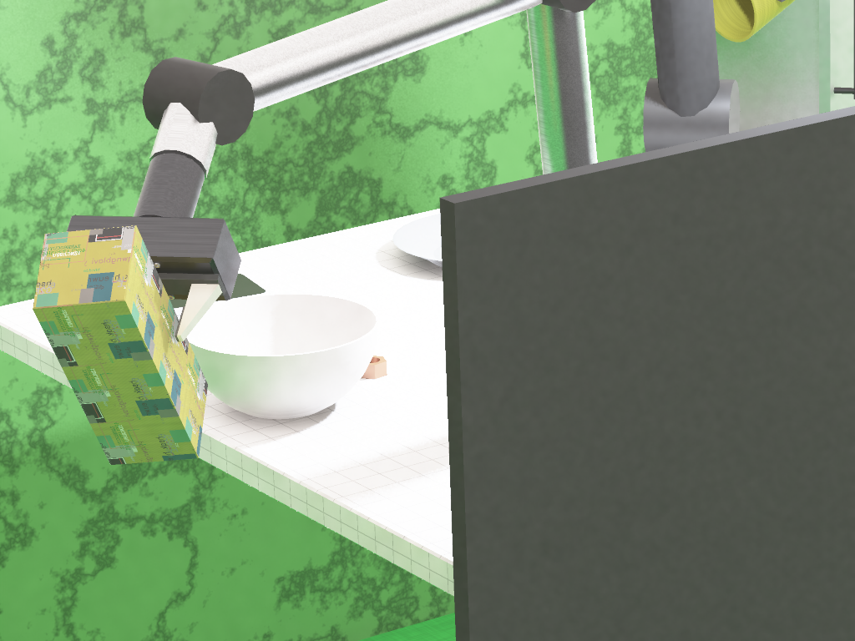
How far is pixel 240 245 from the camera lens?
13.350 feet

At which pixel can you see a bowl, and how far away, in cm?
(285, 330), 331.5 cm

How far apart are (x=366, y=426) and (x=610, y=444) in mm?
354

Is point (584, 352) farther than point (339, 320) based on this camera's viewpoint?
No

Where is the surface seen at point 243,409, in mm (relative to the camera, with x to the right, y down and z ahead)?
(-161, 78, 3206)

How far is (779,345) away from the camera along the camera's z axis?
2.97 metres

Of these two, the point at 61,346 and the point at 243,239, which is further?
the point at 243,239

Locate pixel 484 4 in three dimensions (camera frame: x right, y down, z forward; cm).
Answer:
(4.7, -26.0, 302.7)

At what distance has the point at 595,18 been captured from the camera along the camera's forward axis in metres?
4.27

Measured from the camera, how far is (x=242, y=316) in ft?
10.85

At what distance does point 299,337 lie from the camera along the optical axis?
3.31 m

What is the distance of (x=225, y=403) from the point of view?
3.22 metres

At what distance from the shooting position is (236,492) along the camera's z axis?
414.8 cm

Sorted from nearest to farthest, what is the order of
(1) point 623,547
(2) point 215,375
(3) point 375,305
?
(1) point 623,547 → (2) point 215,375 → (3) point 375,305

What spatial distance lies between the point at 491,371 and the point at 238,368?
0.41 meters

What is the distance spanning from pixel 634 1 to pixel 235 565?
806 mm

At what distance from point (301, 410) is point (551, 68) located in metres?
0.38

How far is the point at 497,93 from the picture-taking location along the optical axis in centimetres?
421.3
